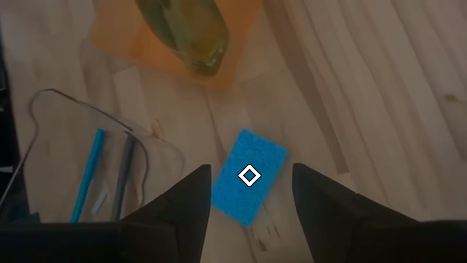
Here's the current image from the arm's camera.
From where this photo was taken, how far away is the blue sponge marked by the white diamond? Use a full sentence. The z-distance from the camera to the blue sponge marked by the white diamond is 28.8 centimetres.
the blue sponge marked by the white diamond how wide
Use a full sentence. The true width of the blue sponge marked by the white diamond is 6.4 centimetres.
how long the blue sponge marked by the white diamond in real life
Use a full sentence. The longest visible dimension of the blue sponge marked by the white diamond is 10.5 centimetres.
